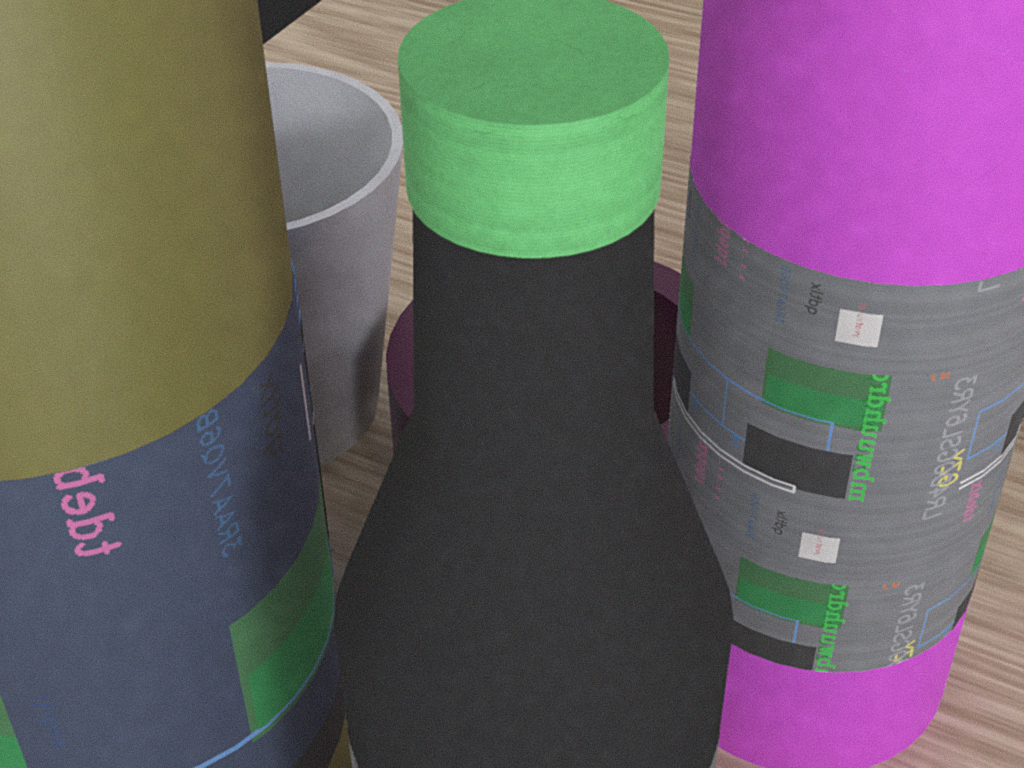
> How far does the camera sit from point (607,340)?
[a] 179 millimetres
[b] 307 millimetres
a
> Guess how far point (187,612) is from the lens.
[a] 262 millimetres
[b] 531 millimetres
a
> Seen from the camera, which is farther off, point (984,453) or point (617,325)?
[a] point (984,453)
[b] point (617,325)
a
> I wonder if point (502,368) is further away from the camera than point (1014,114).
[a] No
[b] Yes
a
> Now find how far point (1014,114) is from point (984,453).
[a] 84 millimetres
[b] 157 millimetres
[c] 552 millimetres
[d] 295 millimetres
a
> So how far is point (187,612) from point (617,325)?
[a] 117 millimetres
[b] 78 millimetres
a
